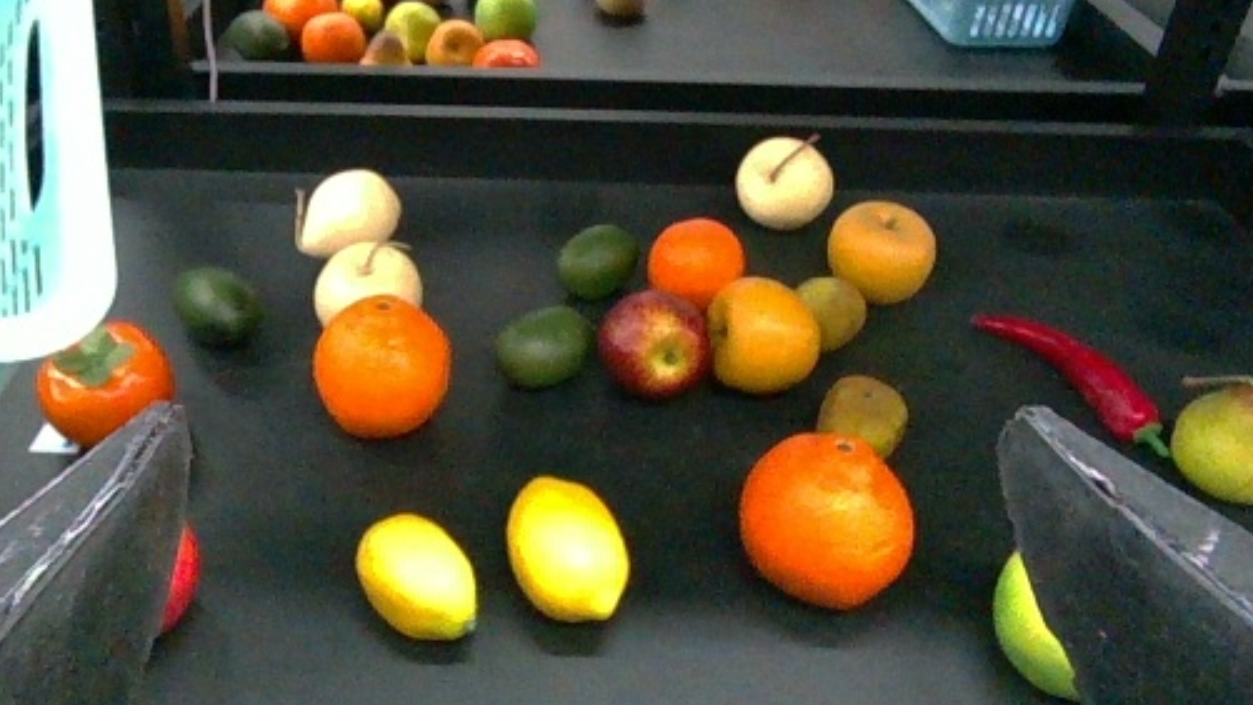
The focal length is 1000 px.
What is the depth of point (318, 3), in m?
1.440
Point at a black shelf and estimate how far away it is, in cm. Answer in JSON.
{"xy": [258, 461], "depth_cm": 71.1}
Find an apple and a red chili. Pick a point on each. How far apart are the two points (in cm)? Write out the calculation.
Apple: pixel (654, 343), depth: about 73.6 cm
Red chili: pixel (1069, 371), depth: about 76.8 cm
Difference in the image plane: about 32.9 cm
Depth difference = 76.8 - 73.6 = 3.2 cm
Distance = sqrt(difference in the image plane^2 + depth difference^2) = sqrt(32.9^2 + 3.2^2) = 33.1 cm
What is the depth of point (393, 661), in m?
0.575
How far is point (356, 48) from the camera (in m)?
1.360
